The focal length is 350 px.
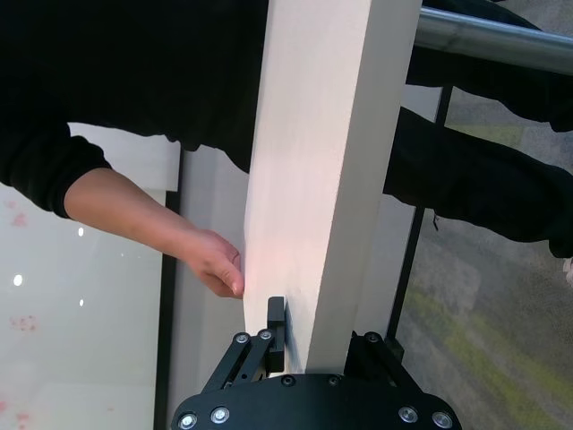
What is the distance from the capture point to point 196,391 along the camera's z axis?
1.61m

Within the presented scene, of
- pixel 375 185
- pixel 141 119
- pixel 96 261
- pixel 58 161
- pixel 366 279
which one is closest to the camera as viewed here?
pixel 375 185

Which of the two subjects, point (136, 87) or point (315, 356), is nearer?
point (315, 356)

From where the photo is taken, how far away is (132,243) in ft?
4.51

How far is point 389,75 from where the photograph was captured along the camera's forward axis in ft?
0.34

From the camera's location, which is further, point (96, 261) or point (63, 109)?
point (96, 261)

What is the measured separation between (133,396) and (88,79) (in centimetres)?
149.7

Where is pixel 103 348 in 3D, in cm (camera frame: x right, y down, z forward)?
(-75.9, 54.8, 147.8)

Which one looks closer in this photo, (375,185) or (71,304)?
(375,185)

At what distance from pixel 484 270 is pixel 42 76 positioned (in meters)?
1.25

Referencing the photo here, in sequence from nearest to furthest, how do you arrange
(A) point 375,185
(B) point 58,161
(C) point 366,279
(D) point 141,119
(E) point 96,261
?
(A) point 375,185
(B) point 58,161
(D) point 141,119
(E) point 96,261
(C) point 366,279

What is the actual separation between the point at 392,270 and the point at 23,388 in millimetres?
1685

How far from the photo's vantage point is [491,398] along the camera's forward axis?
105.7 cm

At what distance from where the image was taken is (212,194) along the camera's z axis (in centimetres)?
136.9

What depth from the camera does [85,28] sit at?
49.1 cm

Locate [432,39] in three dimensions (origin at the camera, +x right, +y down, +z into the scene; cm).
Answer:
(12.5, -14.8, 28.8)

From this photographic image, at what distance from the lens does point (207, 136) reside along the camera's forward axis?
2.141ft

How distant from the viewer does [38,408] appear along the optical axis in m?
1.51

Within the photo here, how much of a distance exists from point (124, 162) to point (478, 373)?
1.41 m

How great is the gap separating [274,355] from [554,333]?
3.368ft

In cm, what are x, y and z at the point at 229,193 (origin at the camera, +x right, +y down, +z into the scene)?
(-20.6, -10.0, 137.7)

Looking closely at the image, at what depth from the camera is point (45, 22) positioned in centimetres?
47.6

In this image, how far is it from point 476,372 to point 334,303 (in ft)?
4.16
